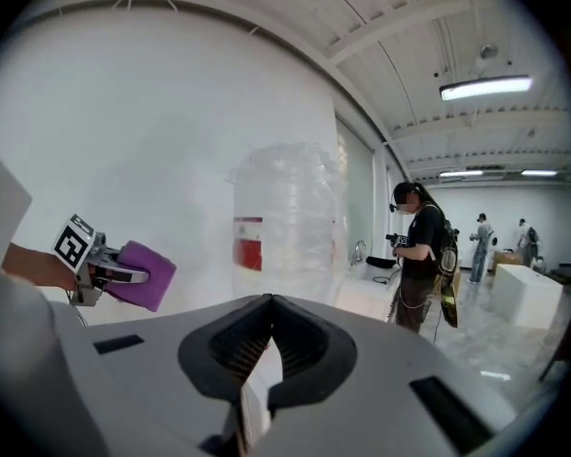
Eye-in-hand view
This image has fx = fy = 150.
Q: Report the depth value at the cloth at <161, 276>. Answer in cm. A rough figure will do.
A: Approx. 25 centimetres.
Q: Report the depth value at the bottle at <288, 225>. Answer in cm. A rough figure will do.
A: Approx. 25 centimetres.
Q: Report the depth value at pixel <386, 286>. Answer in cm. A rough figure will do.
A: Approx. 80 centimetres.
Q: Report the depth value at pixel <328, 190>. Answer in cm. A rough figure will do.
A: Approx. 29 centimetres.
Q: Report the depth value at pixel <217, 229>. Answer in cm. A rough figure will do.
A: Approx. 61 centimetres.
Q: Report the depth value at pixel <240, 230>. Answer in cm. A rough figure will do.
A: Approx. 28 centimetres.
